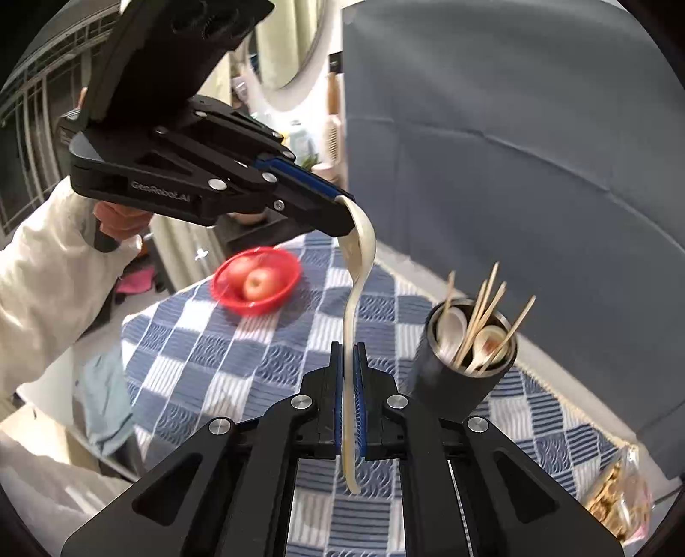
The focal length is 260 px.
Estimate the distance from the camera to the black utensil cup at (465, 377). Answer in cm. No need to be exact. ~21cm
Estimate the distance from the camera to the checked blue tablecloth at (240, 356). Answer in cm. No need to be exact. ~41cm
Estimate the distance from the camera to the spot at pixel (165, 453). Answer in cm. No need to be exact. ~26cm
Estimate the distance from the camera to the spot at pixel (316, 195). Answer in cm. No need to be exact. ~12cm
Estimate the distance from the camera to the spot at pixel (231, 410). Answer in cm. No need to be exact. ~34cm
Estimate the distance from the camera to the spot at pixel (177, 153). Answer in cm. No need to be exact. ~9cm
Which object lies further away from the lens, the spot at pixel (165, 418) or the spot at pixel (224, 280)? the spot at pixel (224, 280)
